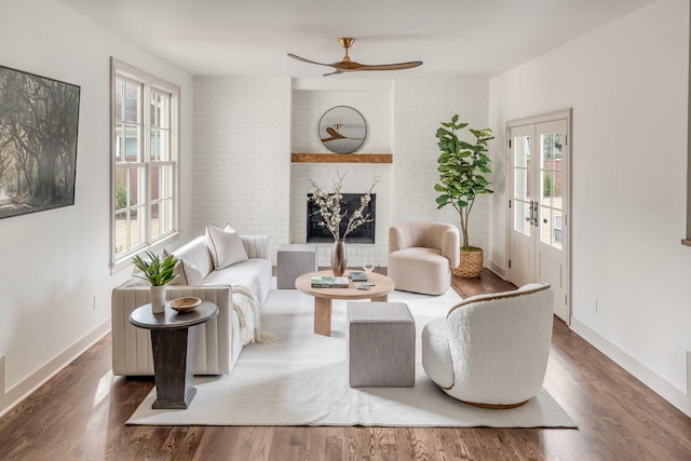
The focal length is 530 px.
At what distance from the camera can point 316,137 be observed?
24.2 ft

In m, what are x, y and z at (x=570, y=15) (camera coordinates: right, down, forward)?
(1.63, -1.56, 3.83)

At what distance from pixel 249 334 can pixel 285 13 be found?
7.76 ft

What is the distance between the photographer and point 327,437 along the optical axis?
2.69m

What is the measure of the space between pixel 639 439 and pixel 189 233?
18.9 ft

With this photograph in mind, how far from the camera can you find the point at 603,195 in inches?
161

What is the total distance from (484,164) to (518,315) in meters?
4.03

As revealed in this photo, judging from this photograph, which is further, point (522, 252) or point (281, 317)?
point (522, 252)

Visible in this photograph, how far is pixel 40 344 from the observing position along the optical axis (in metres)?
3.40

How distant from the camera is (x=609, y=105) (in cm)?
397

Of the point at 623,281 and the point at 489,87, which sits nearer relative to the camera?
the point at 623,281

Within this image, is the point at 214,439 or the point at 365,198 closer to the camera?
the point at 214,439

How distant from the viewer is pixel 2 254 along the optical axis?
3014 mm

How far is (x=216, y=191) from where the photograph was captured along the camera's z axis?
7.14 metres

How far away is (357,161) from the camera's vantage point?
7.18 metres

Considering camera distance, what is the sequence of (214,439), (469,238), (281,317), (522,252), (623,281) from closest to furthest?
(214,439), (623,281), (281,317), (522,252), (469,238)

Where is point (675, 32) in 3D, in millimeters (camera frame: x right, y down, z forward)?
(2006, -1202, 3221)

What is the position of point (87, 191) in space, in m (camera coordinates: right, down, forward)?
(-1.98, -0.30, 4.07)

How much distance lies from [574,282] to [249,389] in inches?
116

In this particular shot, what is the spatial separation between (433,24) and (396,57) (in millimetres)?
1313

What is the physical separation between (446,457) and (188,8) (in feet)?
11.0

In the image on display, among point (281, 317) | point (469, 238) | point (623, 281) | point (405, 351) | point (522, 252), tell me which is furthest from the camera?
point (469, 238)

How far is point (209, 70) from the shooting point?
21.4 feet
